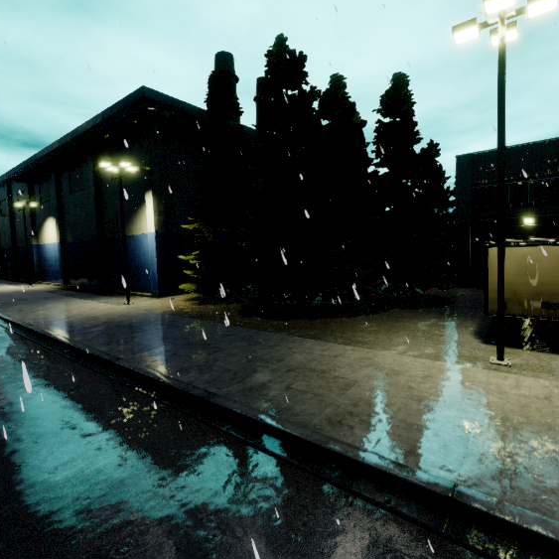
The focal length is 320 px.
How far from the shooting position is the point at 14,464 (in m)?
6.22

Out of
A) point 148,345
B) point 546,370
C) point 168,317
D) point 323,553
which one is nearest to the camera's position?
point 323,553

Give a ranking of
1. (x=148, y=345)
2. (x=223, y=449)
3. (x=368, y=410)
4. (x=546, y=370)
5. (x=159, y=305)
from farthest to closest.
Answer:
1. (x=159, y=305)
2. (x=148, y=345)
3. (x=546, y=370)
4. (x=368, y=410)
5. (x=223, y=449)

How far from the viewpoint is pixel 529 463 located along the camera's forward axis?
16.5ft

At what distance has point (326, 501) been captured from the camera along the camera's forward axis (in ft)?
16.0

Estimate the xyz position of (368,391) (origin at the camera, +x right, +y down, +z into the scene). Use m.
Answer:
(2.17, 2.70, 7.72)

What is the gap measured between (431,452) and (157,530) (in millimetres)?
4372

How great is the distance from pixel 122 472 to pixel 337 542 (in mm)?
3838

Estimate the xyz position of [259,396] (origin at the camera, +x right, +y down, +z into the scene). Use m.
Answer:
(-0.46, 2.80, 7.78)

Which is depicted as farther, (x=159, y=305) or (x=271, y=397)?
(x=159, y=305)

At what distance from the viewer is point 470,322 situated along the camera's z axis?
14167mm

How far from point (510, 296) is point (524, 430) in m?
5.98

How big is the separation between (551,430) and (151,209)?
25.7 meters

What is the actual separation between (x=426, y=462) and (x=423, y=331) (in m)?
8.74

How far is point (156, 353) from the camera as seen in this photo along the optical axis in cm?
1137

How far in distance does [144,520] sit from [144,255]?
25004 millimetres

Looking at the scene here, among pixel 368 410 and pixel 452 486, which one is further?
pixel 368 410

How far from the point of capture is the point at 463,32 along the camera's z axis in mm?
8849

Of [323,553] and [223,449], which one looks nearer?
[323,553]

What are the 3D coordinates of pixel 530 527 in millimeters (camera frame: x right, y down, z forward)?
(3083, 3034, 3922)

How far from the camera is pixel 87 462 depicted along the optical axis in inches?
242

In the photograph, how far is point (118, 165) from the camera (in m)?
22.5

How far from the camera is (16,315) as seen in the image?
65.7 feet
